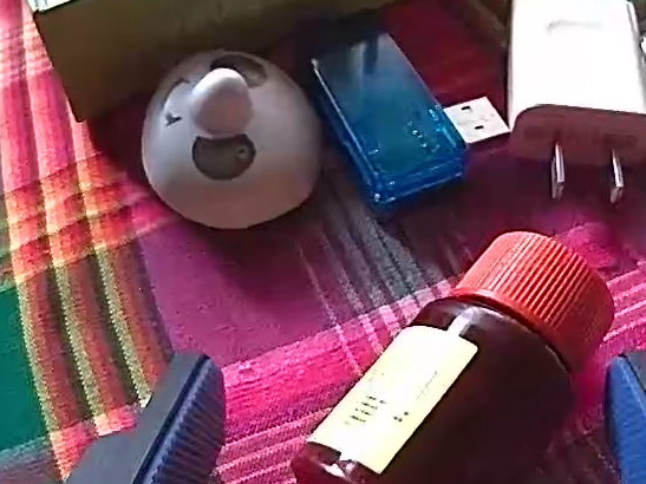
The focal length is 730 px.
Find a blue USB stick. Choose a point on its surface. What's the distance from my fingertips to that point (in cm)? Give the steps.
Where the fingertips would meet: pixel (408, 364), depth: about 13.1 cm
Blue USB stick: pixel (391, 117), depth: about 15.6 cm
Forward = object depth - fingertip depth = 15.6 - 13.1 = 2.5 cm
Right of the fingertips: about -0.4 cm
Down from the fingertips: about -4.7 cm
Straight-line distance = sqrt(forward^2 + right^2 + down^2) = sqrt(2.5^2 + (-0.4)^2 + (-4.7)^2) = 5.3 cm
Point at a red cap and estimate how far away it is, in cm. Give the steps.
Location: (537, 293)
Edges: (482, 252), (606, 331)
Size in pixels = sqrt((606 - 482)^2 + (331 - 252)^2) = 147 px
Real size: about 2.6 cm
Distance from the camera = focal length * real size / size in pixels = 730 * 2.6 / 147 = 12.9 cm
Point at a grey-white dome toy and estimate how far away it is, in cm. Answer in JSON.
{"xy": [232, 141], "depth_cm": 14.6}
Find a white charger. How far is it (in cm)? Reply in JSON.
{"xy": [580, 82], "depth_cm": 15.5}
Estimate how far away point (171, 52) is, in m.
0.168
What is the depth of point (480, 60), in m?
0.187
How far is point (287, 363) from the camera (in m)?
0.136
